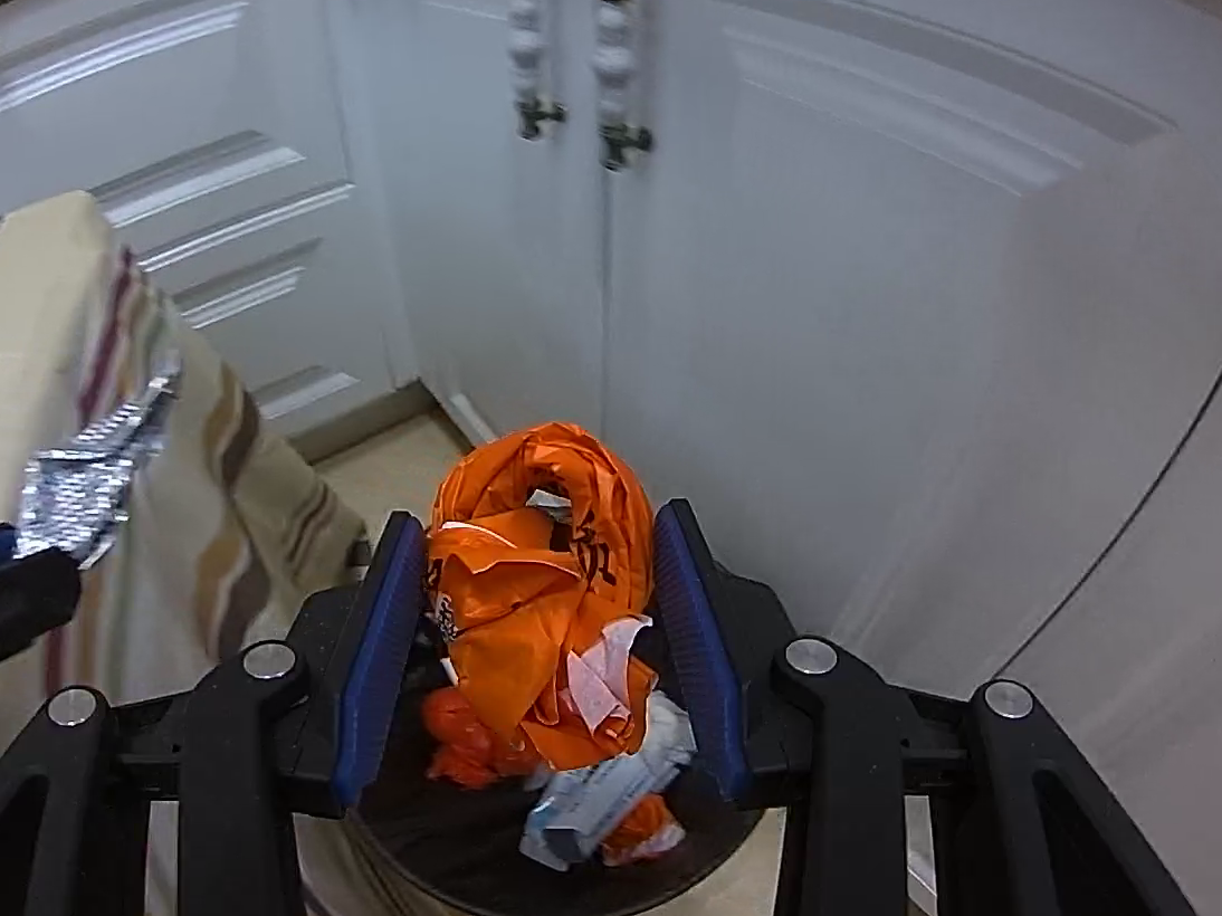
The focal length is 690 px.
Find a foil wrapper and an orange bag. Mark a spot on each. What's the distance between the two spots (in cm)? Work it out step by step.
Foil wrapper: at (77, 487), depth ≈ 13.9 cm
Orange bag: at (512, 603), depth ≈ 10.3 cm
Difference in the image plane ≈ 10.9 cm
Depth difference = 13.9 − 10.3 = 3.6 cm
Distance = √(difference in the image plane² + depth difference²) = √(10.9² + 3.6²) = 11.5 cm
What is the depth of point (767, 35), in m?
0.265
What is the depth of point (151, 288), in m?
0.411
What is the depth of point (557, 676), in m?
0.098
